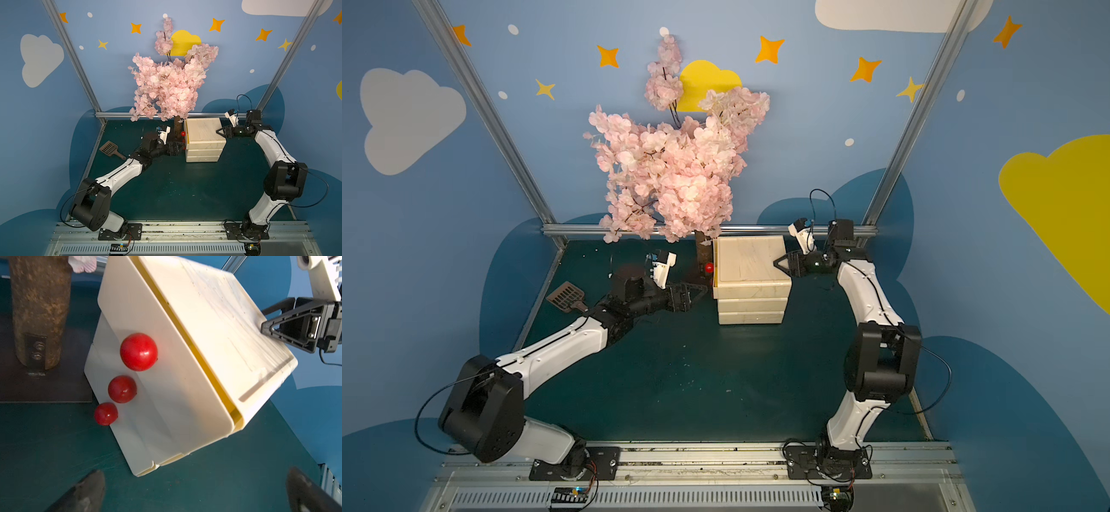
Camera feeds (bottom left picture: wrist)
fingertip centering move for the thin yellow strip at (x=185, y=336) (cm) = left by 1, up by 4
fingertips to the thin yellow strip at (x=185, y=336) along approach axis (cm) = 9
